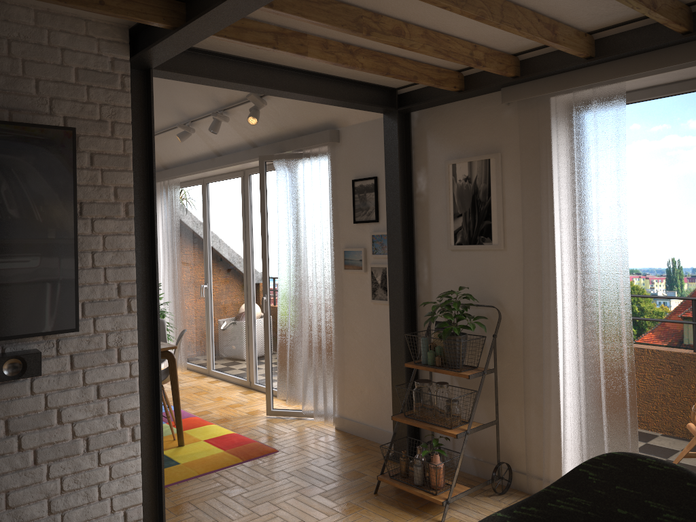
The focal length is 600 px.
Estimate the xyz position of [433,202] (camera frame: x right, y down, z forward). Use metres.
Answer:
(0.57, -0.22, 4.00)

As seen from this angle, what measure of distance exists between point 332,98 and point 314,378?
234cm

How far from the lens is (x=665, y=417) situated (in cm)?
315

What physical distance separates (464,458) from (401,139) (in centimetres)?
212

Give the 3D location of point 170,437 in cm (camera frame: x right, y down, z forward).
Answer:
(-137, 156, 465)

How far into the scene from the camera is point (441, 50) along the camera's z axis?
2.91 metres

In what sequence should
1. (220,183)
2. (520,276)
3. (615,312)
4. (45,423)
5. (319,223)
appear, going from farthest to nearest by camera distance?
(220,183) > (319,223) > (520,276) > (615,312) > (45,423)

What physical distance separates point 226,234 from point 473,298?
3.66 meters

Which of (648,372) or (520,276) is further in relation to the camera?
(520,276)

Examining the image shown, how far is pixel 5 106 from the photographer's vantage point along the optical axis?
2.38 m

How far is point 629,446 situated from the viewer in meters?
3.01

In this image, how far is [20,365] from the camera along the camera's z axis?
2.33 meters

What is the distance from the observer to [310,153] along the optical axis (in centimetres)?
496

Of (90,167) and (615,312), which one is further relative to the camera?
(615,312)

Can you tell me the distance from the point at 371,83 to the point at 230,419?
10.1 ft

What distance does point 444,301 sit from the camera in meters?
3.58

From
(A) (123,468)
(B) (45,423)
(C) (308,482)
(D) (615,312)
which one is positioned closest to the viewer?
(B) (45,423)

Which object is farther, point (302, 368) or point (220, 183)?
point (220, 183)

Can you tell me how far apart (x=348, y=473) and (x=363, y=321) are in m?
1.12

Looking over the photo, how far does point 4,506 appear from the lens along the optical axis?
7.69 feet

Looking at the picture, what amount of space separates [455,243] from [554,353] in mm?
916

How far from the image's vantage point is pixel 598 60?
117 inches

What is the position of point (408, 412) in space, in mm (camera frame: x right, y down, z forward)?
(376, 1092, 3718)
